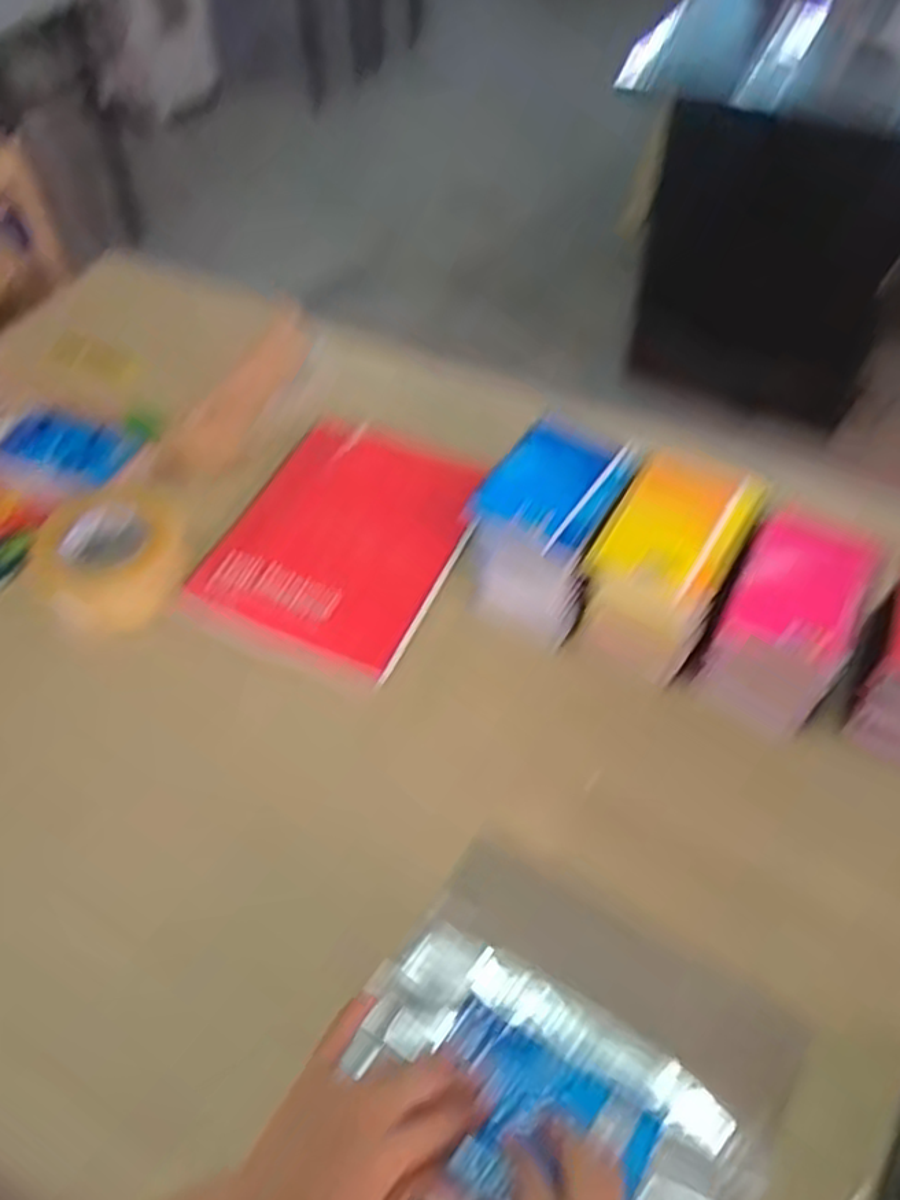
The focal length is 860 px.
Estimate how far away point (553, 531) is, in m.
0.69
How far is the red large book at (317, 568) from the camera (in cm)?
82.7
